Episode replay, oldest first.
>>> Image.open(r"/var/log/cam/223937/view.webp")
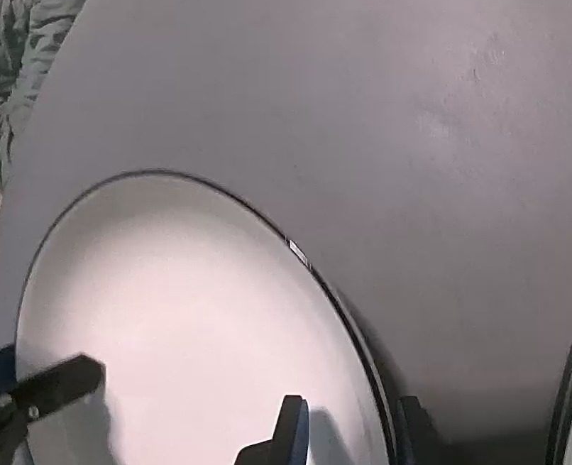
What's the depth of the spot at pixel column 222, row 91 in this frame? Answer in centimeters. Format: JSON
{"value_cm": 16.0}
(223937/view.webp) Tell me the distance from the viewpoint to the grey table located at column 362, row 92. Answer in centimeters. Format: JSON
{"value_cm": 13.4}
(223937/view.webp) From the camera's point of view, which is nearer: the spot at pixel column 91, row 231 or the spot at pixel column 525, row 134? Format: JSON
{"value": "spot at pixel column 525, row 134"}
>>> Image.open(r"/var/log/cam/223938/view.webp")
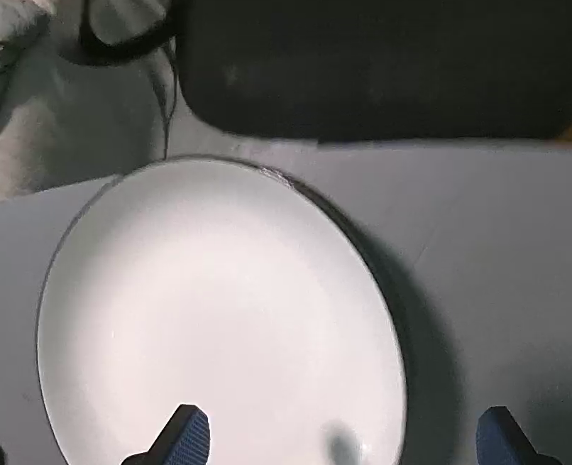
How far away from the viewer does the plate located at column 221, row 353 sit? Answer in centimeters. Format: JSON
{"value_cm": 19.1}
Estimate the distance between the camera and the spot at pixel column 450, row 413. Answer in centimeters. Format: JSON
{"value_cm": 16.4}
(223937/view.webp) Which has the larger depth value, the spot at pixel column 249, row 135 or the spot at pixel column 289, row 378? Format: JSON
{"value": "spot at pixel column 249, row 135"}
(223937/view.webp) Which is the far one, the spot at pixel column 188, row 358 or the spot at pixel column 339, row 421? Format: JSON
{"value": "spot at pixel column 188, row 358"}
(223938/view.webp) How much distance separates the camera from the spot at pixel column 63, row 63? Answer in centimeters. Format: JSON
{"value_cm": 74.6}
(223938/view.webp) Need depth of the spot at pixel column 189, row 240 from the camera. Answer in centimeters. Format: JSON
{"value_cm": 18.7}
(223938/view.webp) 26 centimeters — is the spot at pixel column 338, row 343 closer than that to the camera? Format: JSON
{"value": true}
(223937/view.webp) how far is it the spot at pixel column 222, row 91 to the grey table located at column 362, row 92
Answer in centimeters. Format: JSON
{"value_cm": 5.5}
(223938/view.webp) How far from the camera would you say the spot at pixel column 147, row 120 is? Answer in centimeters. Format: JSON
{"value_cm": 98.9}
